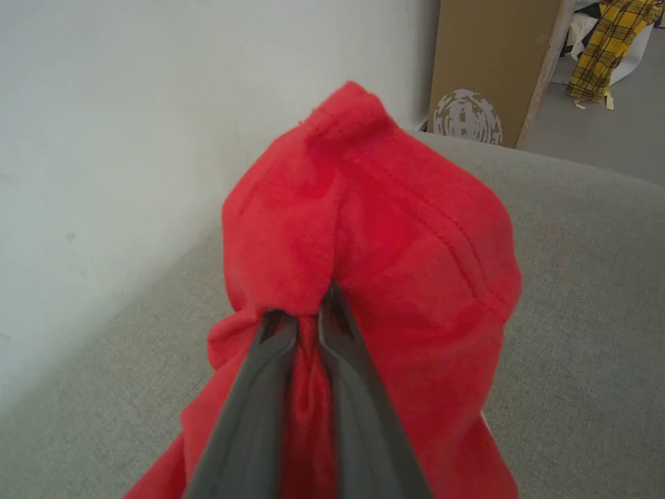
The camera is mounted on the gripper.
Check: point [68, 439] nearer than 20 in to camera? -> Yes
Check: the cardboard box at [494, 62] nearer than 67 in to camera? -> Yes
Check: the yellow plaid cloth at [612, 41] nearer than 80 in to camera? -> Yes
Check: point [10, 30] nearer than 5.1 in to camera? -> No
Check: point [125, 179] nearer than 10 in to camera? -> No
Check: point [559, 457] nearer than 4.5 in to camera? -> No
